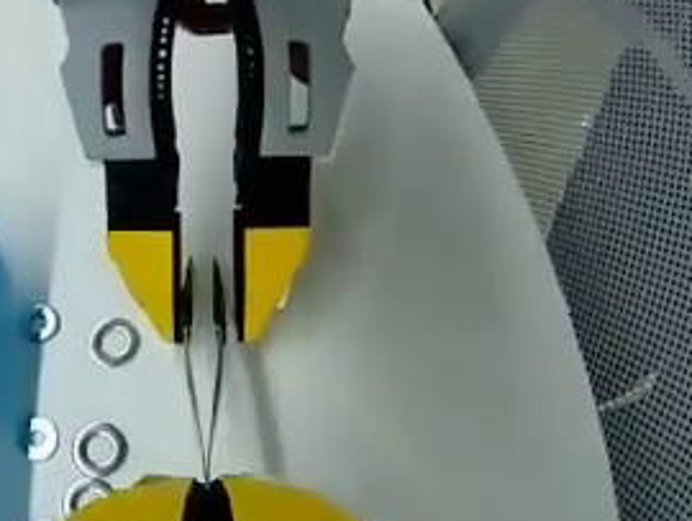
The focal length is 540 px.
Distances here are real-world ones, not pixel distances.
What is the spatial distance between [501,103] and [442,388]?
208mm

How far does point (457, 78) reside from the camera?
0.973 feet

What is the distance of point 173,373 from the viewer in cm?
18.5

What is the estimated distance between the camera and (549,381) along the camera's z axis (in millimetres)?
210

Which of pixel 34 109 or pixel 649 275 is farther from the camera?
pixel 649 275

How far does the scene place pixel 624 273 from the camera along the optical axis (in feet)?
0.93

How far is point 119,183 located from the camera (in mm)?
147

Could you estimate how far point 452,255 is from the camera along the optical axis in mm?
232

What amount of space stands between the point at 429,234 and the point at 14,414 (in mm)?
183

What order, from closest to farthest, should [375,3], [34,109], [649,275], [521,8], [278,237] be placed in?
1. [278,237]
2. [34,109]
3. [649,275]
4. [521,8]
5. [375,3]

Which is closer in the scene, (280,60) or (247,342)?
(280,60)

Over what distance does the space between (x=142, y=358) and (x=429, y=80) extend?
0.21m

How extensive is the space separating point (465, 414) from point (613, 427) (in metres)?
0.14

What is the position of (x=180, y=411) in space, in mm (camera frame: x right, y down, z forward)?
(-56, 54, 179)

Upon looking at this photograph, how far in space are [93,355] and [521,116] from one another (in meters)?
0.28

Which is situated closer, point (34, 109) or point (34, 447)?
point (34, 447)

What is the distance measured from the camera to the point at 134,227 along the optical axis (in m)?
0.15

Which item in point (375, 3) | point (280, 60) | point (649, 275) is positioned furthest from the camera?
point (375, 3)

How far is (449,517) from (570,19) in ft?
0.89

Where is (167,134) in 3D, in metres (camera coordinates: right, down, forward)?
(-0.050, -0.036, 0.147)

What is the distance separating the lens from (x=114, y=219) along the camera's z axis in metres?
0.15

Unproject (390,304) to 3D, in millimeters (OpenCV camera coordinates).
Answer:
(18, 17, 215)

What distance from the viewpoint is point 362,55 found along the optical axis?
29.3 centimetres
